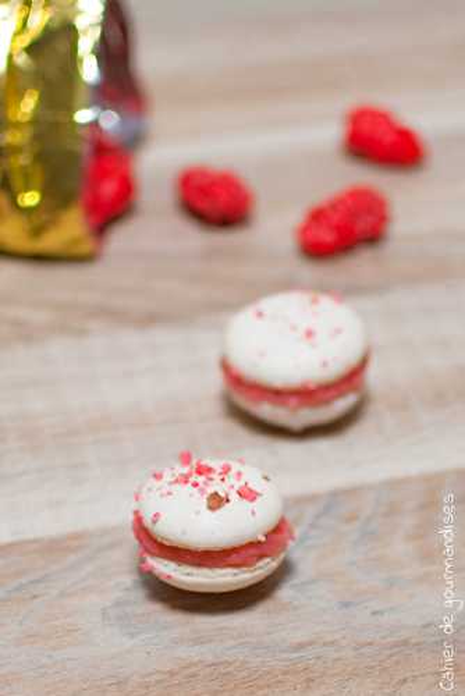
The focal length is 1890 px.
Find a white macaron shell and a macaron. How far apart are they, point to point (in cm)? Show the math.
White macaron shell: at (195, 512), depth ≈ 47.2 cm
Macaron: at (210, 525), depth ≈ 47.0 cm
Gap across the image ≈ 0.5 cm
Depth gap = 47.2 - 47.0 = 0.2 cm
Straight-line distance = √(gap across the image² + depth gap²) = √(0.5² + 0.2²) = 0.5 cm
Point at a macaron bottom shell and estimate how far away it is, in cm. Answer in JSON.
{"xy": [210, 574], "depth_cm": 47.6}
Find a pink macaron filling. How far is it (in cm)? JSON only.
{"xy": [216, 557], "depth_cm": 47.5}
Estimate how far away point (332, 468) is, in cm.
53.1
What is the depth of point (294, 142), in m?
0.68
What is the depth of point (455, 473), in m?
0.53
